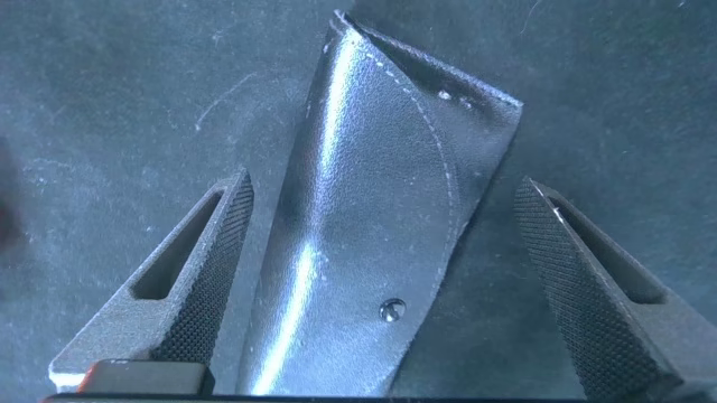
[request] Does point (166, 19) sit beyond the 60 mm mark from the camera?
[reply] yes
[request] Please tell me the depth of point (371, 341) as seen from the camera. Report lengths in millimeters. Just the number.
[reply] 142
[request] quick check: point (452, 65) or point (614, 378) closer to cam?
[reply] point (614, 378)
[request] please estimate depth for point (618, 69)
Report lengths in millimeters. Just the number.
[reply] 121
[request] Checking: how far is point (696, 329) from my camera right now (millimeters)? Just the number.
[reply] 74
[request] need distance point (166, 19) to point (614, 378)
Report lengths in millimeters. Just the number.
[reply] 170
